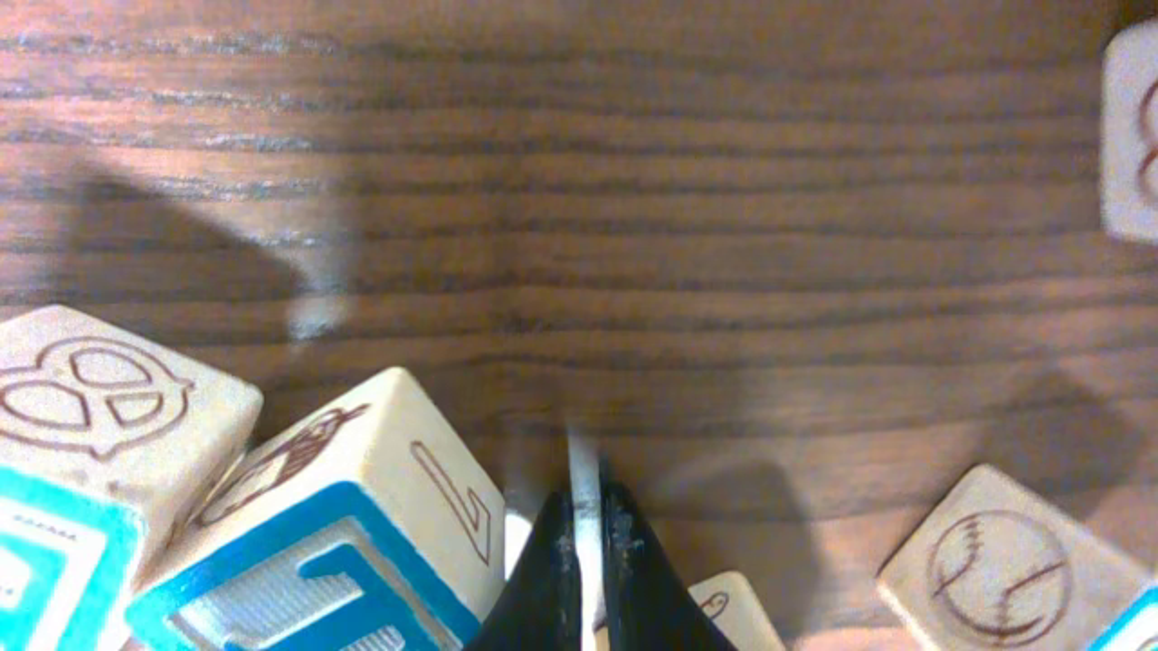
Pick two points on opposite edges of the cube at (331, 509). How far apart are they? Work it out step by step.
Real span ≈ 3.9 cm
Endpoints: (203, 509), (503, 509)
Span in the image = 503 - 203 = 300 px
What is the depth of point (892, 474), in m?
0.102
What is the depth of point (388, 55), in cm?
7.4
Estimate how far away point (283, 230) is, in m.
0.078
